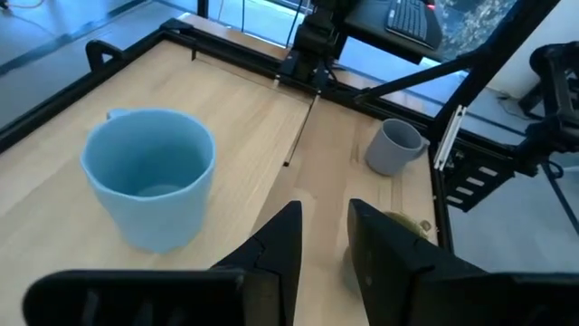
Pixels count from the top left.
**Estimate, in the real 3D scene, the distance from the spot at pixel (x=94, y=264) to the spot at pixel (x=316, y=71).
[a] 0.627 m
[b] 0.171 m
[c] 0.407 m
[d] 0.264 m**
[a] 0.627 m

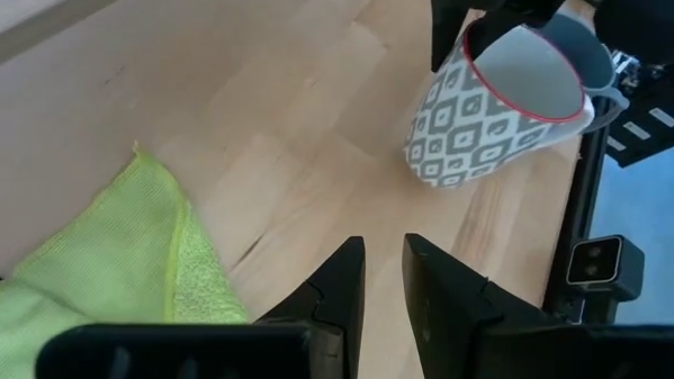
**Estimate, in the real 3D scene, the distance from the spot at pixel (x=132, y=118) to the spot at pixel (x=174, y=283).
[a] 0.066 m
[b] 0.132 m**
[b] 0.132 m

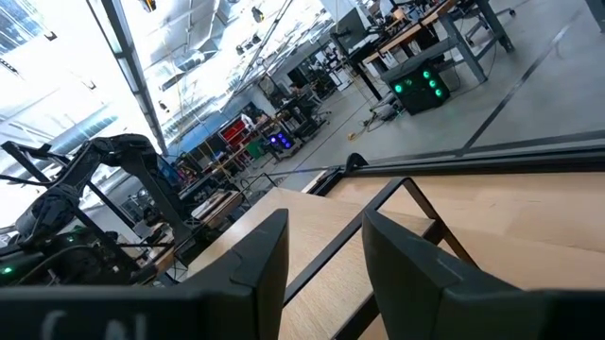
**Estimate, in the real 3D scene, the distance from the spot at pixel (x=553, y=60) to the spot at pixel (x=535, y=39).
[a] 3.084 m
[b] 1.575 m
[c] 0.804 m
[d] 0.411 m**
[c] 0.804 m

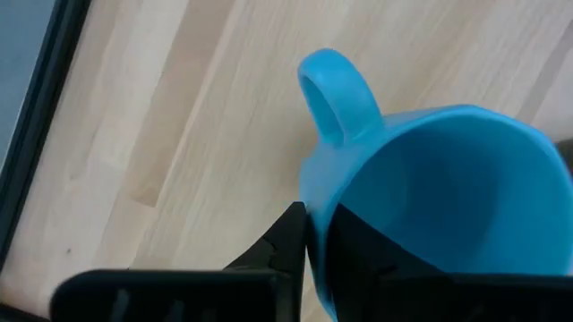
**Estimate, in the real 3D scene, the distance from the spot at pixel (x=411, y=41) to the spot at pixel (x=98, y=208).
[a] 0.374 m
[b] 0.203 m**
[a] 0.374 m

